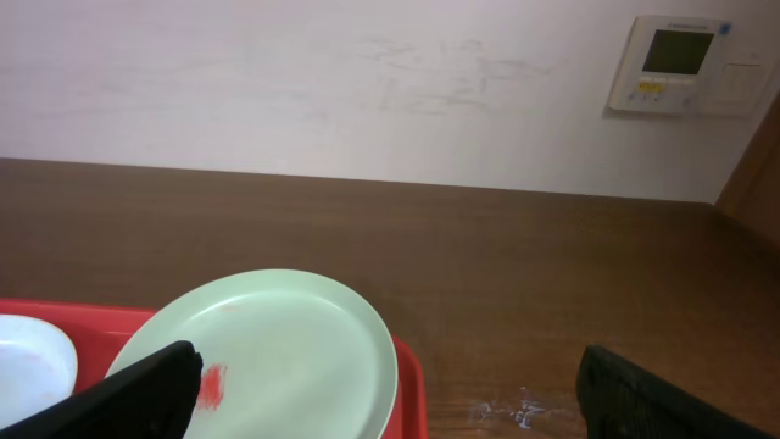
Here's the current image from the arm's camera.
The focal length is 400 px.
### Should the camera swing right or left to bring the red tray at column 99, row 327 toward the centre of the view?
left

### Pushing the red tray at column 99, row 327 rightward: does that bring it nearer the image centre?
yes

